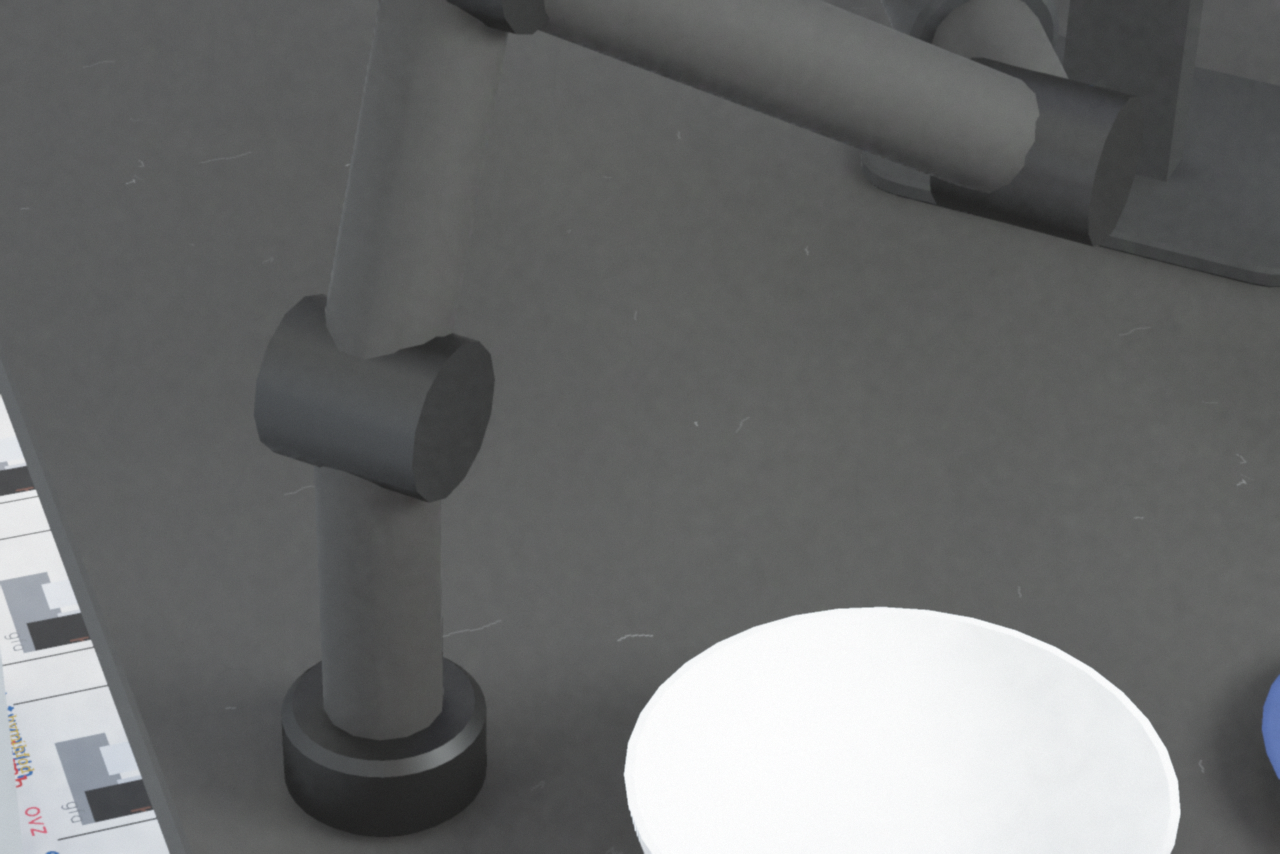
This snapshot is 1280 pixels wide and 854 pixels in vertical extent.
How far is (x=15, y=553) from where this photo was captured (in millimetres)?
2808

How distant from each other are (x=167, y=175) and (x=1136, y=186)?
0.447 metres

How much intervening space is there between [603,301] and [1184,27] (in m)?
0.289

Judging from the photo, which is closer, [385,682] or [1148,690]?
[385,682]

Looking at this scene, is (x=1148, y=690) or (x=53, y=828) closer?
(x=1148, y=690)

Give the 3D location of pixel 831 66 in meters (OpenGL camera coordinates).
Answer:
(0.064, 0.120, -1.104)

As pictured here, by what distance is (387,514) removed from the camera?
109.4 centimetres

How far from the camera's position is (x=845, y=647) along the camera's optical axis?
118.2cm

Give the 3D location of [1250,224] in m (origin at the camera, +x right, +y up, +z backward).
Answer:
(0.276, 0.092, -1.495)

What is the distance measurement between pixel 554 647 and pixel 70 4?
0.570 metres

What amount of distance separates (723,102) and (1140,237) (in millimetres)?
228

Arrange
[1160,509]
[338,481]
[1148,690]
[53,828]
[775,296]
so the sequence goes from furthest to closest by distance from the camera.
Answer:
[53,828] > [775,296] > [1160,509] > [1148,690] > [338,481]

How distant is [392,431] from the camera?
1060mm

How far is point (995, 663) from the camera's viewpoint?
3.856ft

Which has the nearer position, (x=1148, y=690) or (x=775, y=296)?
(x=1148, y=690)

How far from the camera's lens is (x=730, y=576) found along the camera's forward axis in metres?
1.287

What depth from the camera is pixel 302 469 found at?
4.395ft

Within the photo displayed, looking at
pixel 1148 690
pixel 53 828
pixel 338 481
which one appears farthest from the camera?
pixel 53 828

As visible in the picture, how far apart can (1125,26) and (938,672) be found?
0.425m

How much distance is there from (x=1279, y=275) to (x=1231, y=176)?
8.2 centimetres

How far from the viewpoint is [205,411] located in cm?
137.2

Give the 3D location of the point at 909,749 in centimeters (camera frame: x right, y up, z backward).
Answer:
(9.6, -11.5, -118.1)

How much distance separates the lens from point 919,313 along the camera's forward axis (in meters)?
1.446
